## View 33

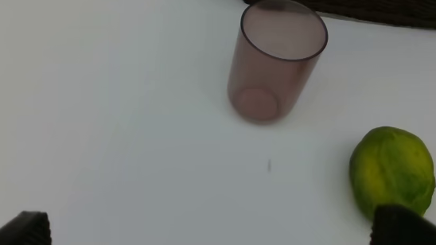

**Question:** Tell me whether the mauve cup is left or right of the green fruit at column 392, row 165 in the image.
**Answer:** Left.

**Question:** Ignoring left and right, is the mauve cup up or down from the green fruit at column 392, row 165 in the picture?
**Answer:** Up.

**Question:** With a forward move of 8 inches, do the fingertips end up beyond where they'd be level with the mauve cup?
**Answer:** No.

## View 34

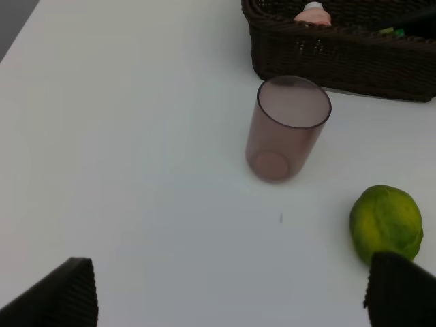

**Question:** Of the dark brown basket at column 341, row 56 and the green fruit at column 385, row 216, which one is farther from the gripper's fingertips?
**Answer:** The dark brown basket.

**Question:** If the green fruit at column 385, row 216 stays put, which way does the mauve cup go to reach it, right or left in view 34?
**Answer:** Right.

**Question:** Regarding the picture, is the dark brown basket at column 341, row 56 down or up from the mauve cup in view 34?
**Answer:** Up.

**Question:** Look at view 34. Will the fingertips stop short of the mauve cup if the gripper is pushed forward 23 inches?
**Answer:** No.

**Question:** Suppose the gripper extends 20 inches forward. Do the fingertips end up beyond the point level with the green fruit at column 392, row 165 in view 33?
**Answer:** Yes.

